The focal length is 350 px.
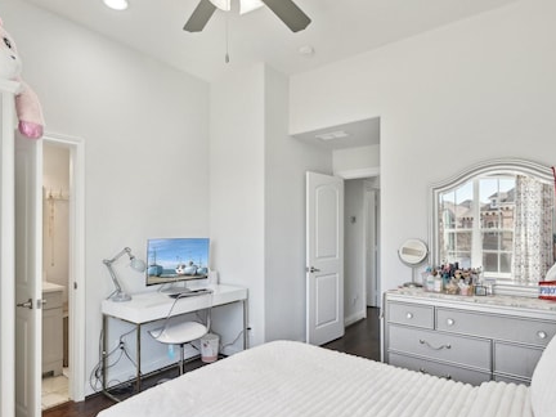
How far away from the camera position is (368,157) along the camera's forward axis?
4.33 meters

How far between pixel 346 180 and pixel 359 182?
36 centimetres

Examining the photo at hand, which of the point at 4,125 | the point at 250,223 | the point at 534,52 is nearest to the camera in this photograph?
the point at 4,125

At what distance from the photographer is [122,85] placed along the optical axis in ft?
10.0

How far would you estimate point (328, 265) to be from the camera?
4.17 m

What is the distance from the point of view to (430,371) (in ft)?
8.00

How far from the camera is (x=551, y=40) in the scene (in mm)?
2648

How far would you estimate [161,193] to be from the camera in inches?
132

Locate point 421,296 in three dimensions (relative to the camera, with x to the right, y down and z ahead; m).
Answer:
(1.00, 0.63, 2.53)

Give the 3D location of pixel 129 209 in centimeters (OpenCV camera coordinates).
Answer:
(-134, 1, 305)

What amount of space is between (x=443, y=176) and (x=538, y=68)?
94cm

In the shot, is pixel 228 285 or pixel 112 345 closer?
pixel 112 345

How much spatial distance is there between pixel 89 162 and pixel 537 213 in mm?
3382

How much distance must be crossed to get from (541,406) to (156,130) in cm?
327

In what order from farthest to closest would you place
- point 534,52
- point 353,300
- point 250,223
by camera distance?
point 353,300, point 250,223, point 534,52

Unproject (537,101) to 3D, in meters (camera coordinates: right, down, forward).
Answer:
(1.82, -0.75, 2.67)

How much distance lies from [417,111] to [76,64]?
9.23ft

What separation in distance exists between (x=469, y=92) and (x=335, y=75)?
4.02ft

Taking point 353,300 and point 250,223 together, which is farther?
point 353,300

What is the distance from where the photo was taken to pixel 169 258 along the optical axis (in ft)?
10.0

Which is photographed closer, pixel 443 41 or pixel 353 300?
pixel 443 41

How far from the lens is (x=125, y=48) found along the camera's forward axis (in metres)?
3.08

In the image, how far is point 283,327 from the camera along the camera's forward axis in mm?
3610
